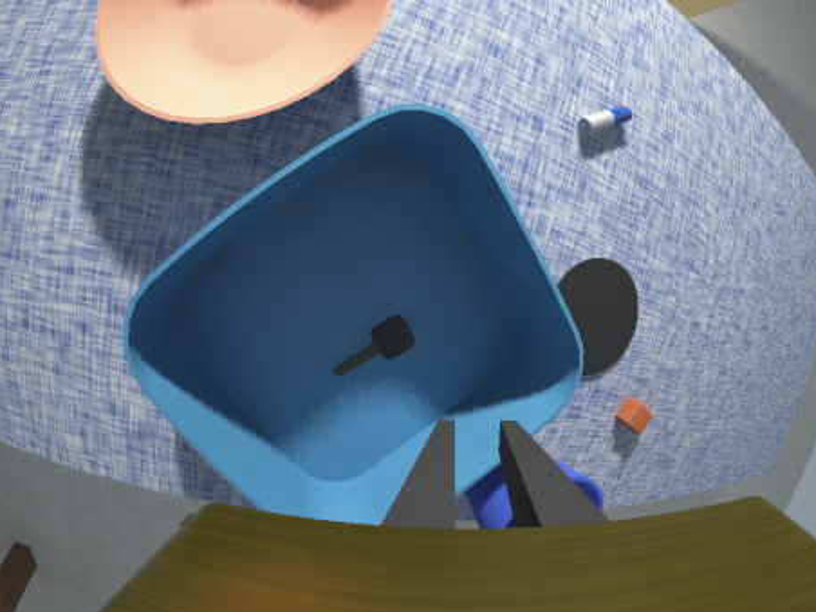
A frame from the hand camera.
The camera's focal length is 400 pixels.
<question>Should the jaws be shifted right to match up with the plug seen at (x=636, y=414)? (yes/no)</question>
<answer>yes</answer>
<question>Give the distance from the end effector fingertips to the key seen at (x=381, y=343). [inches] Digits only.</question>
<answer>4.7</answer>
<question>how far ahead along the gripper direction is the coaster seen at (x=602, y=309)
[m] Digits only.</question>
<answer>0.170</answer>
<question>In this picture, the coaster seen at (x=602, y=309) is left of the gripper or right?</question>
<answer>right</answer>
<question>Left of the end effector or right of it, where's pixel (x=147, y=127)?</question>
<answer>left</answer>
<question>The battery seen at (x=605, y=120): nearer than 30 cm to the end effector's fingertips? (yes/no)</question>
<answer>yes</answer>
